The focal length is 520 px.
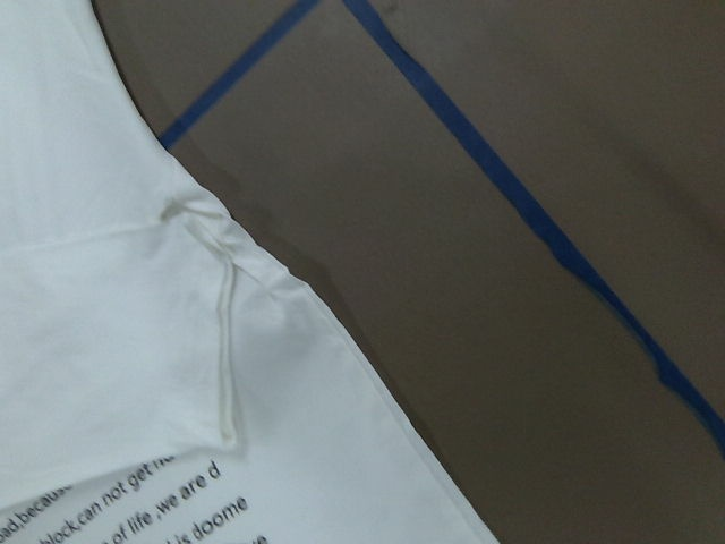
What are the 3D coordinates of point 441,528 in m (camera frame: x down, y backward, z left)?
(0.119, -0.240, -0.035)

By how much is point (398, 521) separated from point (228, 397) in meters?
0.105

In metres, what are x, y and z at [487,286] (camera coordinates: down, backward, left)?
(0.007, -0.243, -0.058)

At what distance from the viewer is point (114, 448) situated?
0.976 ft

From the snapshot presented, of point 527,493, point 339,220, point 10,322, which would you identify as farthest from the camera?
point 10,322

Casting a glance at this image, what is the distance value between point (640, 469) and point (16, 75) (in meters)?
0.410

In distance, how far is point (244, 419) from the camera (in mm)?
271

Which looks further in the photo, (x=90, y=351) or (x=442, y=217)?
(x=90, y=351)

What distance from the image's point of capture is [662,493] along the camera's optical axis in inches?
8.64

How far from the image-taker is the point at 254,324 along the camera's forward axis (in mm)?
270

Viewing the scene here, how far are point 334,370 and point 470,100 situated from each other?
146 mm

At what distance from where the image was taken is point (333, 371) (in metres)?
0.260

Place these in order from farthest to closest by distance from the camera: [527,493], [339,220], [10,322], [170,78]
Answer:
[10,322] → [170,78] → [339,220] → [527,493]

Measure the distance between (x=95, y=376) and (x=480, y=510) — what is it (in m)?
0.223

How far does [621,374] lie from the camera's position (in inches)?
8.88

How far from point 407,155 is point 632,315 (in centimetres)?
12.5

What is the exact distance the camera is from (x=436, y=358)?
248 mm

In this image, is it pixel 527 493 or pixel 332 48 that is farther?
pixel 332 48

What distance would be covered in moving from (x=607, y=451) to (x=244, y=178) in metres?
0.220

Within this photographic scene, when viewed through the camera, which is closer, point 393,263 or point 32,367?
point 393,263

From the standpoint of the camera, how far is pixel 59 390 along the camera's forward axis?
310 millimetres

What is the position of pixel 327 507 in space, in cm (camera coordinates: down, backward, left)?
(11.6, -25.6, 1.8)

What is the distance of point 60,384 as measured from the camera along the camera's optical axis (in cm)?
31.0
